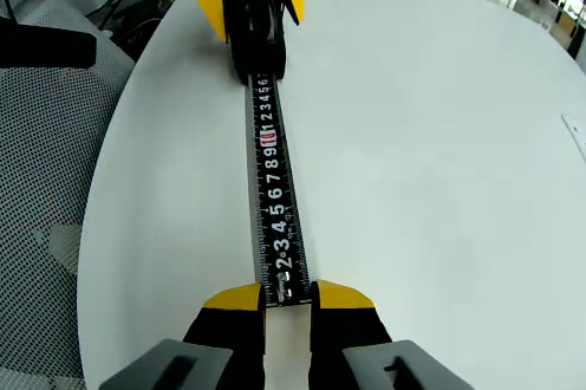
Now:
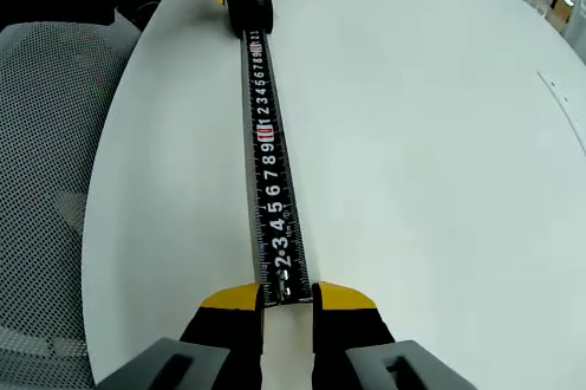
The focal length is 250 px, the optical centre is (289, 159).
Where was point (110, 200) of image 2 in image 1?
[105, 269]
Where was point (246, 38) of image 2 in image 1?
[252, 82]
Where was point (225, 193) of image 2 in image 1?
hidden
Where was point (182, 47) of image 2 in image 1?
[178, 88]
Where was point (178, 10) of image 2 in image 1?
[177, 37]
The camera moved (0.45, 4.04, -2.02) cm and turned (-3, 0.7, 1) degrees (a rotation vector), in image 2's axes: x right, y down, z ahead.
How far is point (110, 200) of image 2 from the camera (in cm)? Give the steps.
Same point in image 1: (105, 269)
Lens distortion: too large to triangulate
Depth ≈ 14.6 cm
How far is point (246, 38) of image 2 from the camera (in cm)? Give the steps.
Same point in image 1: (252, 82)
Lens distortion: too large to triangulate
Depth ≈ 22.0 cm
